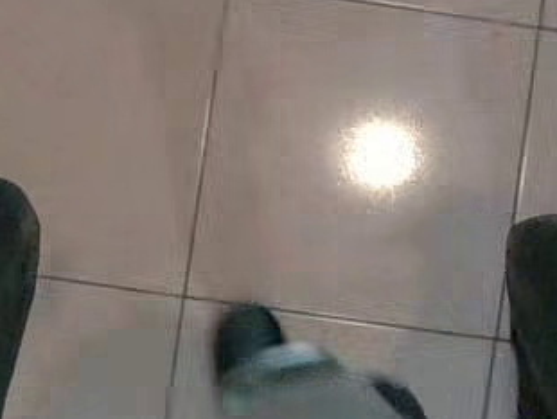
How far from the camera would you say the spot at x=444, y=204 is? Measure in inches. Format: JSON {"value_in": 26.1}
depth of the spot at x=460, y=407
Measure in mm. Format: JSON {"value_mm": 673}
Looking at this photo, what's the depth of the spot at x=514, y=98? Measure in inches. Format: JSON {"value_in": 26.2}
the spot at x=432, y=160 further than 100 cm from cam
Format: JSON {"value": false}
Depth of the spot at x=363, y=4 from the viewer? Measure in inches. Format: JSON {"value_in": 25.6}
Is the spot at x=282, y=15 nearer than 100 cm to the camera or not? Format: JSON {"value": true}
